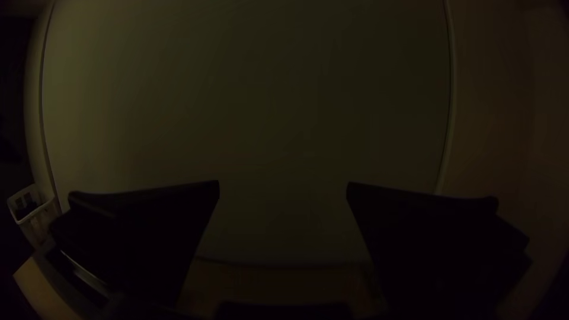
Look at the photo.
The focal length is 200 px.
- From where this photo was taken, how far away is the spot at (341, 282) (centimetres)? Number only.
= 45.4
- What's the camera's distance to the spot at (414, 73) (centimetres)? Number only.
= 46.3
- Calculate the distance from the spot at (229, 124) to the spot at (173, 15). Measure in centimetres. Number only.
= 34.9
- Camera-to-spot at (173, 15) range (centimetres)? Number only.
= 42.8
- how far apart the spot at (414, 73) and the spot at (422, 22)
Measure in centimetres. Number only.
= 17.8
- Give an estimate of the distance between the spot at (341, 282) and the spot at (306, 237). Measure in centimetres. Number only.
= 18.2
- Give me the depth of the spot at (229, 124). Measure in centimetres. Number only.
= 48.2
- Range to the spot at (138, 27) (centimetres)? Number only.
= 42.8
